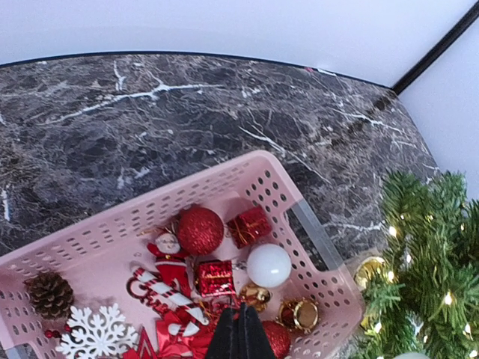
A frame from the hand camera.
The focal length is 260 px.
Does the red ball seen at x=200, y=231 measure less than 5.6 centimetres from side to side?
Yes.
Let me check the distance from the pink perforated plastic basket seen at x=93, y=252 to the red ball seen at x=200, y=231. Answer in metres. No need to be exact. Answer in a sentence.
The segment joining the pink perforated plastic basket seen at x=93, y=252 and the red ball seen at x=200, y=231 has a length of 0.11 metres.
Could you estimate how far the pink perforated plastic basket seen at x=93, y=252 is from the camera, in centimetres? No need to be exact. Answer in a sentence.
From the lens, the pink perforated plastic basket seen at x=93, y=252 is about 23 centimetres away.
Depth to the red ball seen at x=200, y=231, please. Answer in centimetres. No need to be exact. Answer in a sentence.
The range from the camera to the red ball seen at x=200, y=231 is 24 centimetres.
